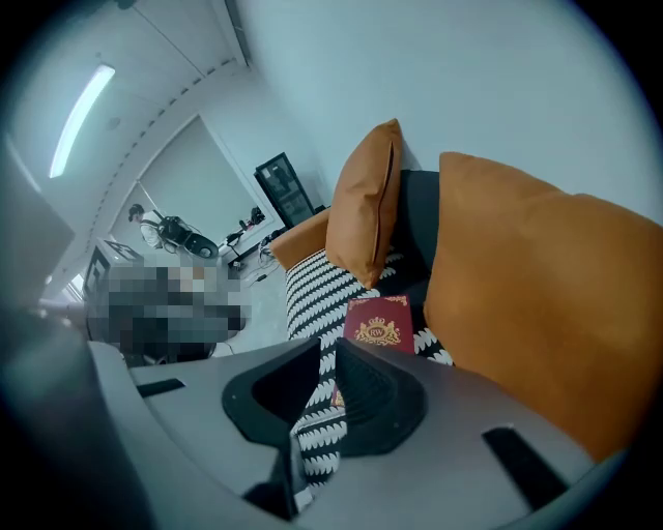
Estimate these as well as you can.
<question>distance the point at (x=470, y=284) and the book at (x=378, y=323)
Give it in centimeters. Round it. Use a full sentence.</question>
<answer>The straight-line distance between the point at (x=470, y=284) and the book at (x=378, y=323) is 24 centimeters.</answer>
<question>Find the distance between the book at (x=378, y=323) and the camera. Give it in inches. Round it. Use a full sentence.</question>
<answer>The camera sees the book at (x=378, y=323) at a depth of 14 inches.</answer>
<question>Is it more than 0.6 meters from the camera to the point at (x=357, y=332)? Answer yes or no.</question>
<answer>no</answer>
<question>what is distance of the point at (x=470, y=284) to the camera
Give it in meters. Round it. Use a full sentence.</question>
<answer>Looking through the camera, the point at (x=470, y=284) is about 0.17 meters away.</answer>
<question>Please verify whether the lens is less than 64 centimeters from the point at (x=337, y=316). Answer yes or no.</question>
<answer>yes</answer>
